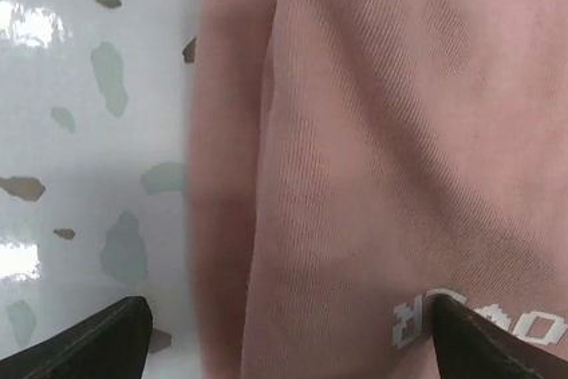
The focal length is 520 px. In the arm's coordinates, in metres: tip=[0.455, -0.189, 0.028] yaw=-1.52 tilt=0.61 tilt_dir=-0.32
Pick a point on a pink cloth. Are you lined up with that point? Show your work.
Pink cloth: at (468, 95)
Where the gripper would land, going straight down: (289, 307)
Offset right in the picture ≈ 0.030 m
Offset up in the picture ≈ 0.061 m
Picture right, in the arm's axes = (cos(yaw), sin(yaw)) = (cos(-1.52), sin(-1.52)) = (0.051, -0.999)
Picture up, in the arm's axes = (-sin(yaw), cos(yaw)) = (0.999, 0.051)
Move = offset right × picture right + offset up × picture up = 0.030 × (0.051, -0.999) + 0.061 × (0.999, 0.051) = (0.062, -0.027) m
New position = tip + move = (0.455, -0.189) + (0.062, -0.027) = (0.517, -0.216) m
Distance to move = √(0.062² + (-0.027)²) = 0.068 m
Lined up (within 0.02 m)? 0.068 ≥ 0.02, so no
